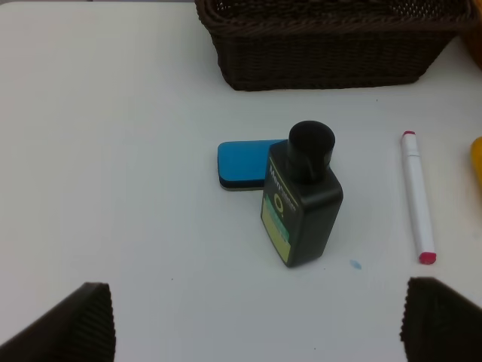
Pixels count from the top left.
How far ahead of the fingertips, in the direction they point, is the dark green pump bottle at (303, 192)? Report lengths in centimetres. Around 19.4 cm.
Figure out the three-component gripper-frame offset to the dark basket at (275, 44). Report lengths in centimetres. Right 2.9 cm, up 2.4 cm and forward 37.2 cm.
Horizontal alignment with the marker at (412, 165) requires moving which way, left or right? Right.
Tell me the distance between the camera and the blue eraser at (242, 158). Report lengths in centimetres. Around 44.8 cm.
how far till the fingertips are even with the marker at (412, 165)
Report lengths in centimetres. Around 32.8 cm.
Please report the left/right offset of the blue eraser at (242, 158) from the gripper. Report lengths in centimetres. Left 0.4 cm.
